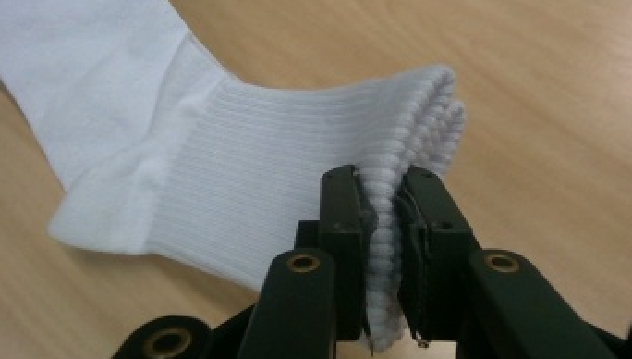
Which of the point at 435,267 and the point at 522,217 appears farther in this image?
the point at 522,217

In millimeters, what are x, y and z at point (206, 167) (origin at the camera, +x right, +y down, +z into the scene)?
(-46, -5, 171)

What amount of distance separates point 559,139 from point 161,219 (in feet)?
0.568

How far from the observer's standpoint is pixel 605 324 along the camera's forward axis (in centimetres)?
13.6

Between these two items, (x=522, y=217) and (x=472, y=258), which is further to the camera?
(x=522, y=217)

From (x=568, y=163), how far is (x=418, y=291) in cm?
12.7

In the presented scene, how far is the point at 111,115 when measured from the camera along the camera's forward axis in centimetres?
19.2

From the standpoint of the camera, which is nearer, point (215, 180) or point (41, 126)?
point (215, 180)

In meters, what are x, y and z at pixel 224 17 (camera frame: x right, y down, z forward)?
(-0.051, -0.091, 0.229)

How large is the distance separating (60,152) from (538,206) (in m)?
0.212

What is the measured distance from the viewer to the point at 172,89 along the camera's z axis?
0.629 ft

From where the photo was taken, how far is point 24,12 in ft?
0.707

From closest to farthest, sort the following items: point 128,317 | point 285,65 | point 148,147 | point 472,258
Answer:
point 472,258 < point 128,317 < point 148,147 < point 285,65

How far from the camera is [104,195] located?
0.572 ft

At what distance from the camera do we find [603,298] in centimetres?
14.0

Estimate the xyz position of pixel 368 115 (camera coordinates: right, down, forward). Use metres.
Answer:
(0.019, -0.022, 0.140)

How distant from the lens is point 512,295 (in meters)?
0.062

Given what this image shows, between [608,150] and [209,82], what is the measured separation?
7.16 inches

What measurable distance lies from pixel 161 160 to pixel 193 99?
32 mm

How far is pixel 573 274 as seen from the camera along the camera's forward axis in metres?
0.145

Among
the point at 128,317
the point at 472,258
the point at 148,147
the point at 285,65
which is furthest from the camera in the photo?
the point at 285,65

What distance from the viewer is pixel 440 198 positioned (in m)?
0.088

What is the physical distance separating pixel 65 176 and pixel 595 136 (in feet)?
0.780
